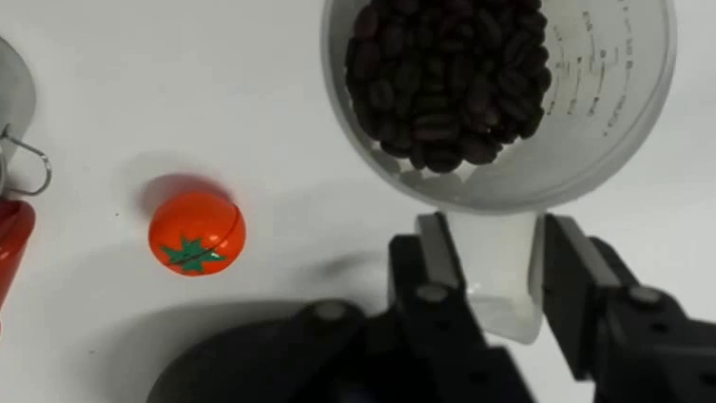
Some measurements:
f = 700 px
80 millimetres — is the spot at pixel (542, 243) closer than that to the camera? Reply YES or NO.
NO.
distance camera the spot at pixel (75, 46)
(in millimeters)
379 millimetres.
How far away does the spot at pixel (676, 149) sit from the point where this was shot in millimeters?
451 millimetres.
Find the distance between the spot at pixel (198, 208) and the camera. (in millimeters)
439 millimetres.
Which is nearer to the camera, would you say: the spot at pixel (101, 190) or the spot at pixel (561, 292)?
The spot at pixel (561, 292).
Please tell me the depth of the spot at pixel (167, 39) as seen from the camera. (in millimeters)
380 millimetres.
How far do you reckon the spot at pixel (167, 39) is from the spot at pixel (561, 292) in millimeters?
287 millimetres.
